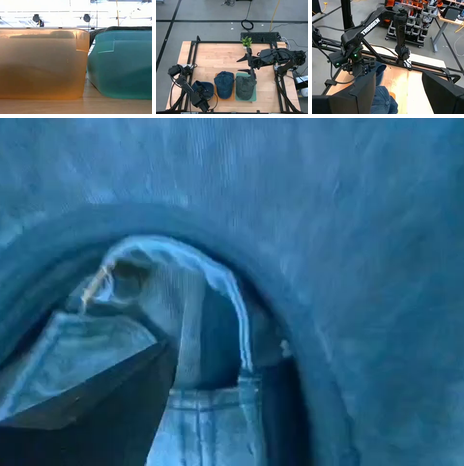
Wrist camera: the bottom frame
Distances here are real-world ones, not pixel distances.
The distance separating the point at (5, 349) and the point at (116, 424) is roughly 8.5 cm.
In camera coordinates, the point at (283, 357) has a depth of 10.9 cm.
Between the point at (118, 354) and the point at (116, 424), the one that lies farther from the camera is the point at (118, 354).
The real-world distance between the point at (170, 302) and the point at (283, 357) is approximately 4.5 cm.
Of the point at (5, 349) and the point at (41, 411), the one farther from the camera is the point at (5, 349).
